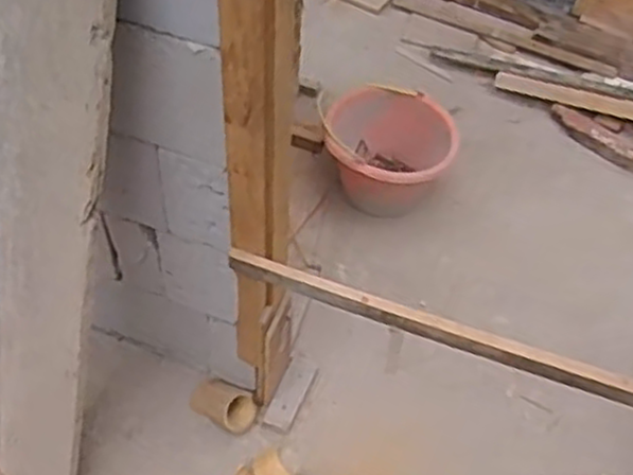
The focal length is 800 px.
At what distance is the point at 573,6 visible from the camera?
220.0 cm

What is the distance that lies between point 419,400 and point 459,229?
0.45 m

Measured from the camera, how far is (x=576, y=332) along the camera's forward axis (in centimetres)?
170.4

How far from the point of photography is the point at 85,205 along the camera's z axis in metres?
0.94

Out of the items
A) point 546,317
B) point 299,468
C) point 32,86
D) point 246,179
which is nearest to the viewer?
point 32,86

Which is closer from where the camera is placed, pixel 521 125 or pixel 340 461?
pixel 340 461

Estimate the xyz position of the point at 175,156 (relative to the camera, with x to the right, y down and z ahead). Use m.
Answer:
(-0.187, -0.107, 1.054)

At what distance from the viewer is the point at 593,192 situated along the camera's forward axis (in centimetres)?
184.0

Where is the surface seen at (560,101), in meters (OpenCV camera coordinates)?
(0.608, -0.341, 2.004)

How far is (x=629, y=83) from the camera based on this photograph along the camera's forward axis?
2.07 meters

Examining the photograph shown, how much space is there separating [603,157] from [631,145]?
0.221 ft

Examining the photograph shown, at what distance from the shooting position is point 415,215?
1827 millimetres

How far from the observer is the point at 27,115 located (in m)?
0.91

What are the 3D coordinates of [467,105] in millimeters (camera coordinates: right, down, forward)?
(378, -332, 2009)

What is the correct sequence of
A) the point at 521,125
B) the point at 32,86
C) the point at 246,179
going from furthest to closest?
the point at 521,125 → the point at 246,179 → the point at 32,86

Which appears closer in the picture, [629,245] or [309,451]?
[309,451]

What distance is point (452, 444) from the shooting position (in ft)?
4.89

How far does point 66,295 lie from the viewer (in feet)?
3.49

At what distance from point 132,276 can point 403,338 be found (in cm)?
55.2

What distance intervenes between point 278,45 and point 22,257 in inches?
18.84

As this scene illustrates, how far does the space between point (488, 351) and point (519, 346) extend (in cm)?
4.4

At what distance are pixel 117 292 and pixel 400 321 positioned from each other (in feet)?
2.05
